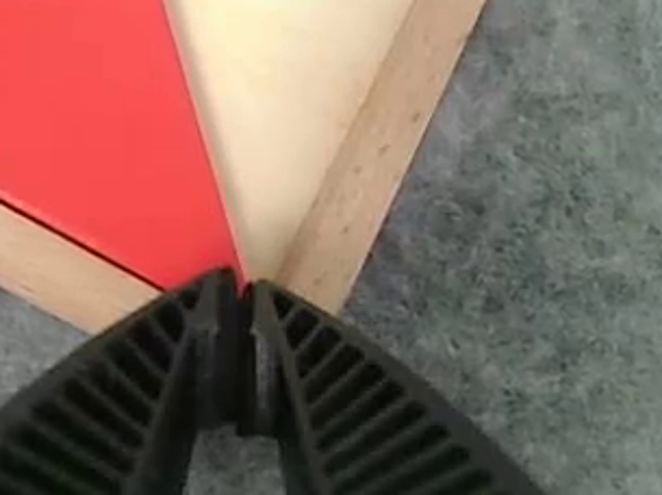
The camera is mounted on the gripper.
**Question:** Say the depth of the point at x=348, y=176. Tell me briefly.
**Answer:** Maybe 164 millimetres.

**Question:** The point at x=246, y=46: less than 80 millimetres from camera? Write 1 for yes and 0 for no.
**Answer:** 0

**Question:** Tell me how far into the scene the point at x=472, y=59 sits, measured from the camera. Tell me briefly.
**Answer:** Somewhere near 178 millimetres.

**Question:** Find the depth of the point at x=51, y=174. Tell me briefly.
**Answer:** Maybe 144 millimetres.

